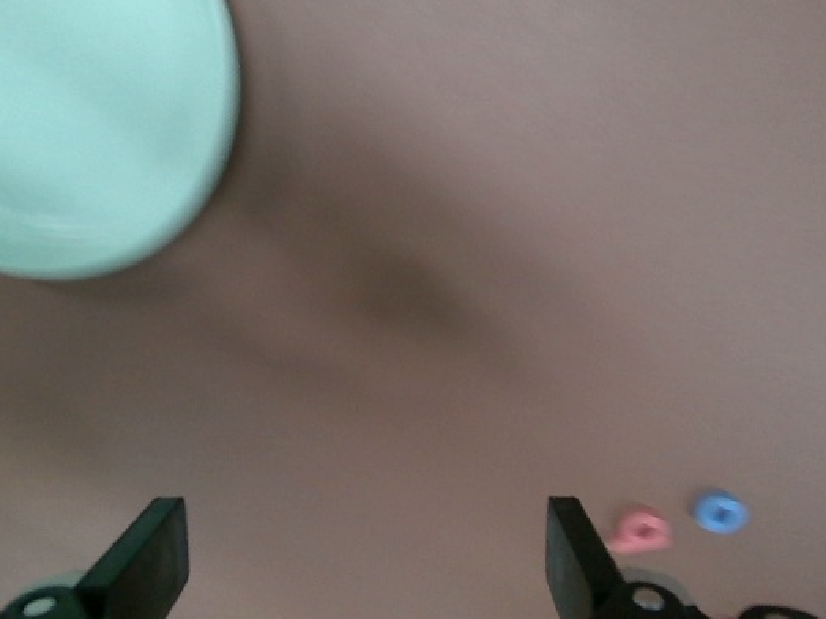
My fingers reach the green plate seen at (199, 70) once I move 8.4 centimeters to the left, 14.7 centimeters up and 12.4 centimeters forward.
